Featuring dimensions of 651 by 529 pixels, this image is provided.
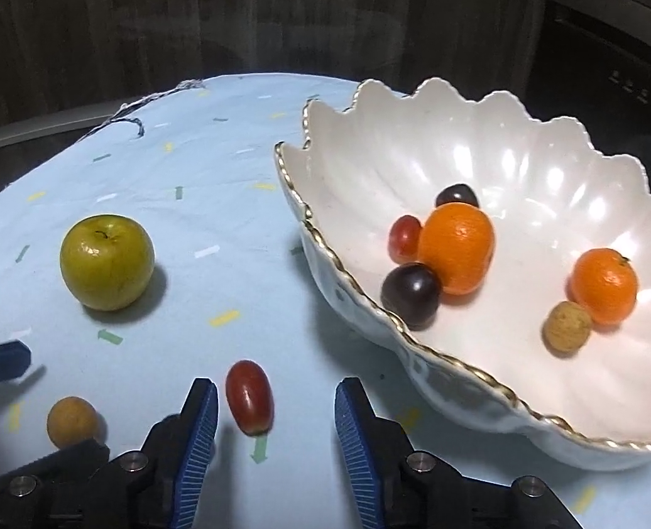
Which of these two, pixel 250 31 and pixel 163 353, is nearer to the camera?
pixel 163 353

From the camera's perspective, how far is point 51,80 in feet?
1.389

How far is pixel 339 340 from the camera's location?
0.176 m

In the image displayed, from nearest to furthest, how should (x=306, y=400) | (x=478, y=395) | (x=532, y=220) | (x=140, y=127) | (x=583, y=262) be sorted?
(x=478, y=395), (x=306, y=400), (x=583, y=262), (x=532, y=220), (x=140, y=127)

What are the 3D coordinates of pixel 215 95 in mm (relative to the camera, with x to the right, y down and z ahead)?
(-110, -179, 367)

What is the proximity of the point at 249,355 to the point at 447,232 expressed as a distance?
106 mm

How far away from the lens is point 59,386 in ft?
0.451

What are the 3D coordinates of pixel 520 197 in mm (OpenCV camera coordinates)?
(149, -51, 265)

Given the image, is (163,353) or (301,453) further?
(163,353)

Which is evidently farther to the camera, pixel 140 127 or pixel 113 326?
pixel 140 127

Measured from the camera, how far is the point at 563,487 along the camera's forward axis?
12.5cm

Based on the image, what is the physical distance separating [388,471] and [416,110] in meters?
0.252

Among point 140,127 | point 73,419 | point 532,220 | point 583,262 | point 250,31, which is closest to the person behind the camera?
point 73,419

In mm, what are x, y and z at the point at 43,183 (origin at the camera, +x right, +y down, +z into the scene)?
(-218, -68, 240)

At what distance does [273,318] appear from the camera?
0.181 m

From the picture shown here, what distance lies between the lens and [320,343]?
17.3cm

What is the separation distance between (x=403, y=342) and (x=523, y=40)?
2.114 ft

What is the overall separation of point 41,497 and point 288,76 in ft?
1.543

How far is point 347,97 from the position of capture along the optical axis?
39.3 cm

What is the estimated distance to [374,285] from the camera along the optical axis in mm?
186

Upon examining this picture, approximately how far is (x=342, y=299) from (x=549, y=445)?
8.7 centimetres

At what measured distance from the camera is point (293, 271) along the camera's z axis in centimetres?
20.4

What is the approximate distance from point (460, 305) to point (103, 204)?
0.231 meters
